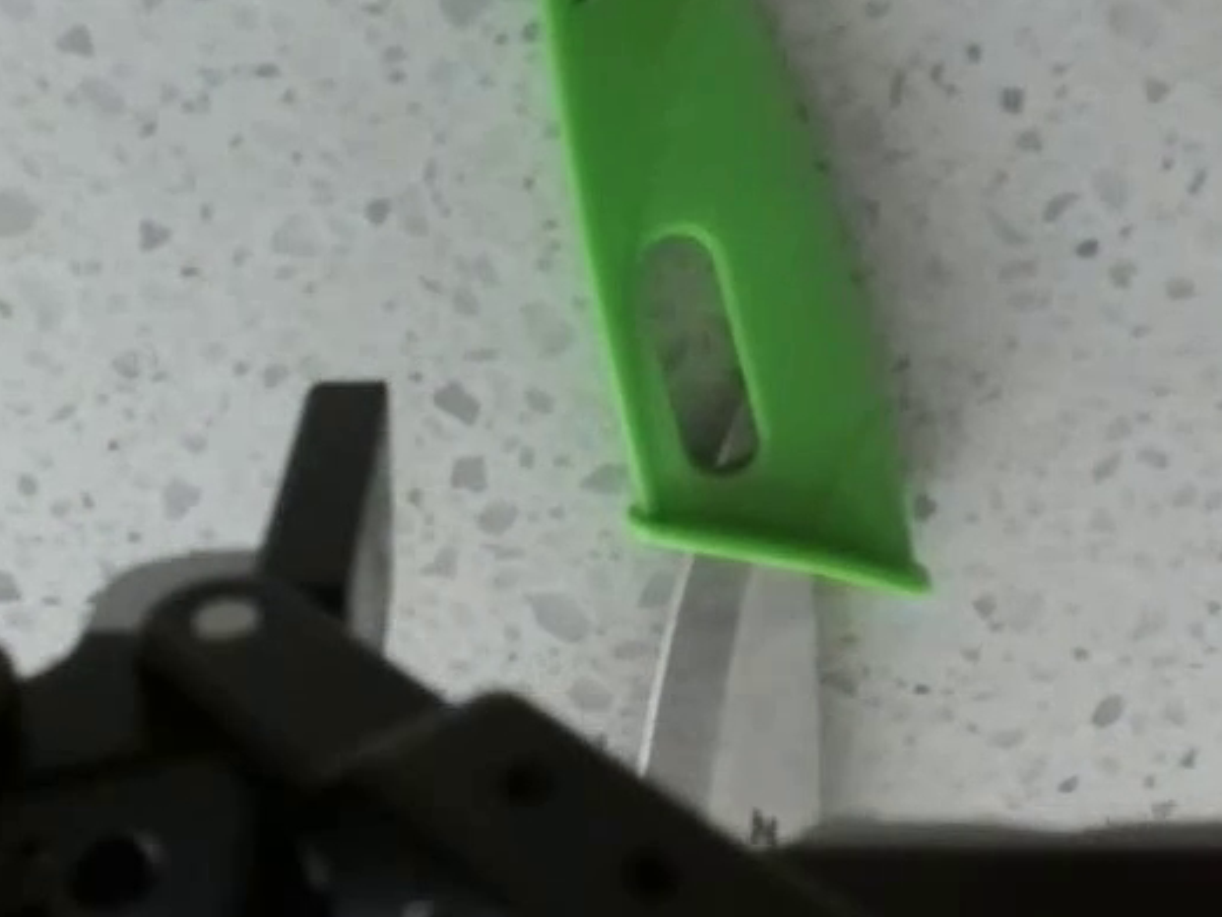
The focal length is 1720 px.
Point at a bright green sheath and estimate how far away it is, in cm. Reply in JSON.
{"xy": [693, 102], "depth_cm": 16.8}
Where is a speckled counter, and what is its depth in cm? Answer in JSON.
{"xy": [66, 8], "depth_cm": 16.7}
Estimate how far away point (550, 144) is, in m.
0.17
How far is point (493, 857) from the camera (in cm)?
8.5
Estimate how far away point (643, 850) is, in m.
0.09
